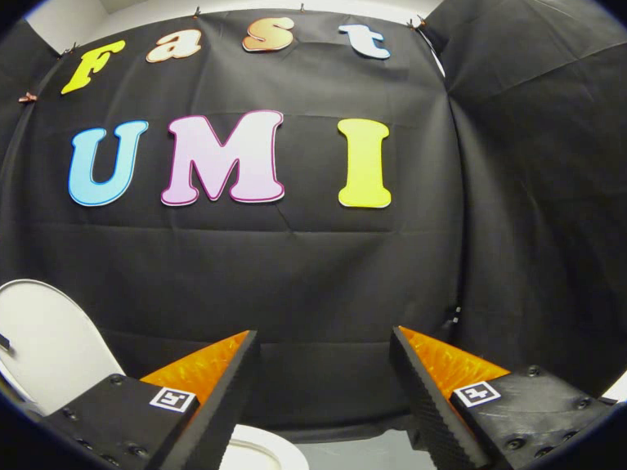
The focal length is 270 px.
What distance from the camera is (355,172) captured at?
74.7 cm

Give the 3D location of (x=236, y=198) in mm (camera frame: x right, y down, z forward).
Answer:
(-212, -114, 709)

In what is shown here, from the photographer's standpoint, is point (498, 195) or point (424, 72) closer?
point (498, 195)

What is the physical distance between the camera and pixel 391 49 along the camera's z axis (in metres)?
0.81

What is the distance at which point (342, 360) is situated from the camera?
27.24 inches

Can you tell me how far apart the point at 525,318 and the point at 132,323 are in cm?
114.3

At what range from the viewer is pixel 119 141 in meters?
0.68

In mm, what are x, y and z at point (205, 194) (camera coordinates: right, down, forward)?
(-303, -126, 702)

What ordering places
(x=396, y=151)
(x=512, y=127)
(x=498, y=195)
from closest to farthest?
(x=512, y=127) < (x=498, y=195) < (x=396, y=151)

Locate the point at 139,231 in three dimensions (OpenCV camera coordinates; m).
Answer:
(-0.515, -0.005, 0.674)

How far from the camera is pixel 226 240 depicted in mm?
698

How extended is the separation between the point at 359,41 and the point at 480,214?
2.931 feet

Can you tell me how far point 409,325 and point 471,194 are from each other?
0.51 metres

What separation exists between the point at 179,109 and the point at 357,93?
600 millimetres

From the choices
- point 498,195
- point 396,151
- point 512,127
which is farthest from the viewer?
point 396,151

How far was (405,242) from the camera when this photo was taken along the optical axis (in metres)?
0.75

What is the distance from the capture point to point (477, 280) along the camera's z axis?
733mm

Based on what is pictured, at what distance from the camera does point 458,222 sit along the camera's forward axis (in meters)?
0.78

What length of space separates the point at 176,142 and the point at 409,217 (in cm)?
75.9

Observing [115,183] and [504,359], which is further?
[115,183]

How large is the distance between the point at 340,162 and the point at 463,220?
1.501ft

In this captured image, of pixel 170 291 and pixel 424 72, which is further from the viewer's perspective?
pixel 424 72

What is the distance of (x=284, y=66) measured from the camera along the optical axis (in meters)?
0.75
